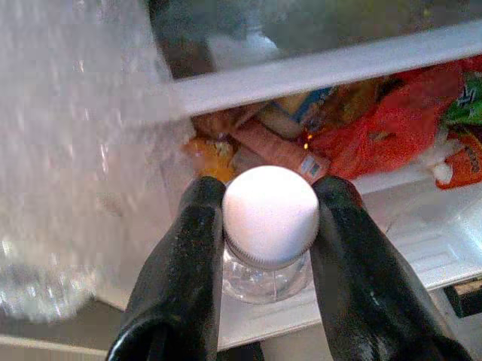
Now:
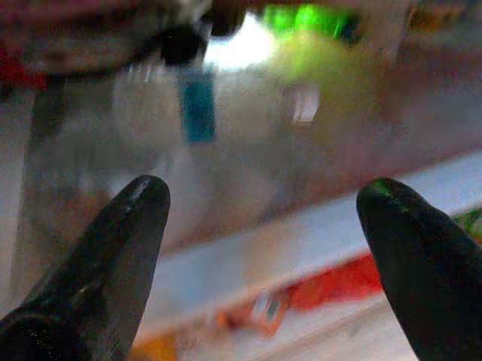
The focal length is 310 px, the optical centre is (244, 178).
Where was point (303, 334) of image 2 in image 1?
hidden
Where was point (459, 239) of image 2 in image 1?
on the gripper
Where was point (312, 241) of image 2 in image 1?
[342, 72]
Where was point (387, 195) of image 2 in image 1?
on the gripper
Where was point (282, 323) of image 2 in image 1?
hidden
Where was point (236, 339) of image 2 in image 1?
hidden
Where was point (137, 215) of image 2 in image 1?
on the gripper
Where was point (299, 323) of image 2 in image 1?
hidden
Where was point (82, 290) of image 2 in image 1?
on the gripper
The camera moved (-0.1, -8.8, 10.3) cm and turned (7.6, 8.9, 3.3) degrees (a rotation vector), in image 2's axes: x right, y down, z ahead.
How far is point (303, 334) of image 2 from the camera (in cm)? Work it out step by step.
Match in image 1: hidden, so can't triangulate
Depth ≈ 36.2 cm
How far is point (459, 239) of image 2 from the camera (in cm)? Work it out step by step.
Match in image 1: it moves with the camera, so can't triangulate
Depth ≈ 6.7 cm
